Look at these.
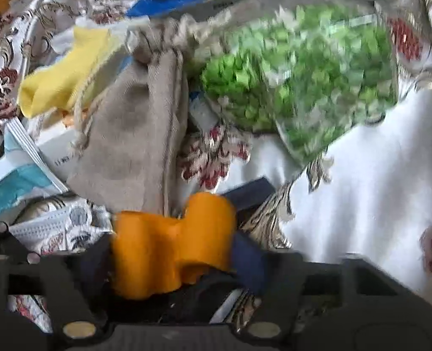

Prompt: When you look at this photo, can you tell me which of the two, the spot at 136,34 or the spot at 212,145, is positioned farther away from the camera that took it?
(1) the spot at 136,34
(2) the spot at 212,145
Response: 2

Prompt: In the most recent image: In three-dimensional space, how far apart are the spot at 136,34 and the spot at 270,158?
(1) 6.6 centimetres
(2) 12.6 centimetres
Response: 2

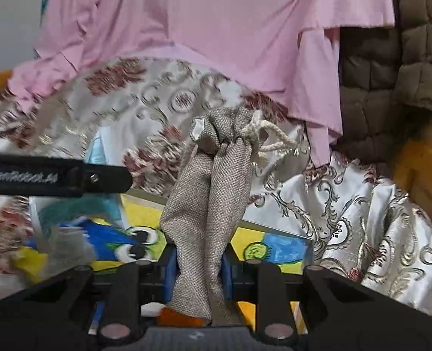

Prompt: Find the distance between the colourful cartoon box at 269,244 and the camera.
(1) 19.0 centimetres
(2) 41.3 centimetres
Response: 2

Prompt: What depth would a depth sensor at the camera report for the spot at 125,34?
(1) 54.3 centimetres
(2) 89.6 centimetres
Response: 2

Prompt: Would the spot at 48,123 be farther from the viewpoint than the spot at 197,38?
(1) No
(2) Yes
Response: 1

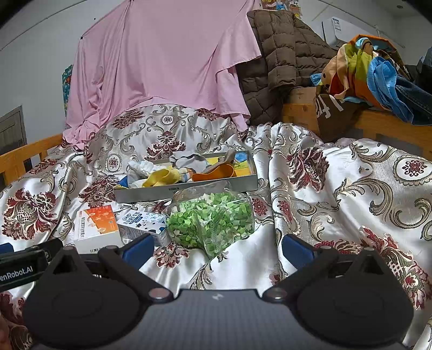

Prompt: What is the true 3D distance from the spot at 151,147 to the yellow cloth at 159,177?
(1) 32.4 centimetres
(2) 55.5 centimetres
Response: 1

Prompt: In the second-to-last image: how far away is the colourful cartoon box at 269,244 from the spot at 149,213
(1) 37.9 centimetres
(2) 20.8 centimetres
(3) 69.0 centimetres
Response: 2

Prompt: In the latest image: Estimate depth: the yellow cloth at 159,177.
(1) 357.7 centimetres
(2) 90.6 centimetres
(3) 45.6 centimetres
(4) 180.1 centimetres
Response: 3

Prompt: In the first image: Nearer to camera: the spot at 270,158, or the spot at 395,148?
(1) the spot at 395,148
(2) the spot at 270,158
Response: 1

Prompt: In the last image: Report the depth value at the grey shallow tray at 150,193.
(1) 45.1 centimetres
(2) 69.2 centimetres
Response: 1

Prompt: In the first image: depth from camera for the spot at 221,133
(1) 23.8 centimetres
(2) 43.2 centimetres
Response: 1

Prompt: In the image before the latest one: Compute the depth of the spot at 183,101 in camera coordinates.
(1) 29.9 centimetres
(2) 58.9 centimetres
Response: 2

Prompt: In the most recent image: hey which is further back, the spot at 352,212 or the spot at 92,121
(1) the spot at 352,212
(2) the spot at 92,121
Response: 2

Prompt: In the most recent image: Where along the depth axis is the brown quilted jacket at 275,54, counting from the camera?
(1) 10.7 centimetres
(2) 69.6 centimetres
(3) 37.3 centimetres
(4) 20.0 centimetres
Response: 2

